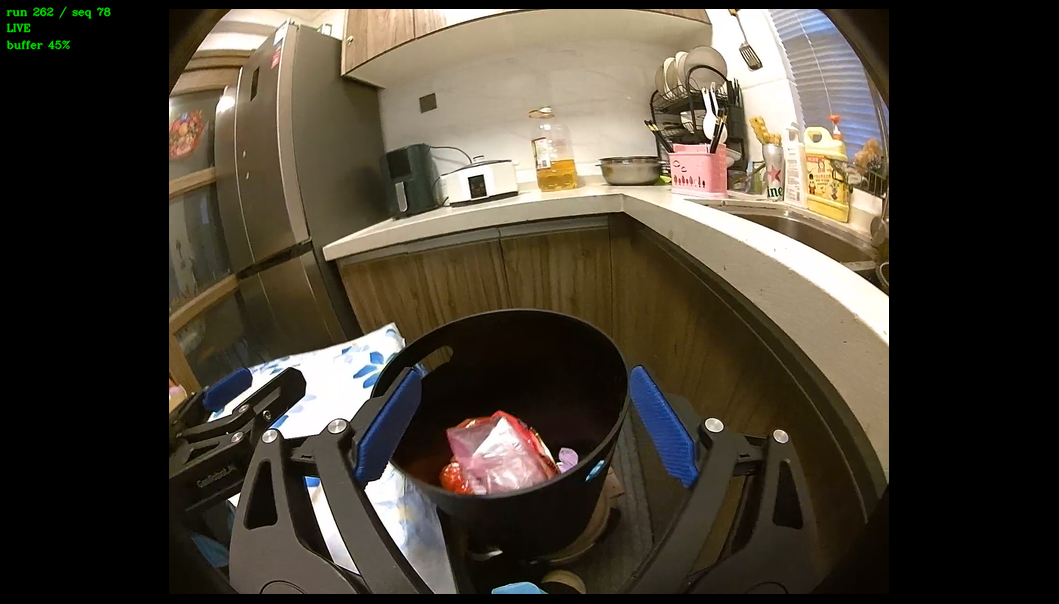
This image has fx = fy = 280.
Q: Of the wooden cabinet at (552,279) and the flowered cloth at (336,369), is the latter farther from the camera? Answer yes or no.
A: no
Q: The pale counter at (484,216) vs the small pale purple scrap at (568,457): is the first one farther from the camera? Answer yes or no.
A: yes
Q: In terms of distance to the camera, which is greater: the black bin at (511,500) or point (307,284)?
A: point (307,284)
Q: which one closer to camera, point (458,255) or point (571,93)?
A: point (458,255)
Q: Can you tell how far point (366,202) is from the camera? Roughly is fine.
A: 102 cm
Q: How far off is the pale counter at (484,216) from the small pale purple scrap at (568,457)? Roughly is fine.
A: 59 cm
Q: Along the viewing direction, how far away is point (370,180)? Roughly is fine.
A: 103 cm
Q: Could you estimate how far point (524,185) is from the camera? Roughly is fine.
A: 111 cm
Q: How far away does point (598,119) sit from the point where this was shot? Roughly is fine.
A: 101 cm
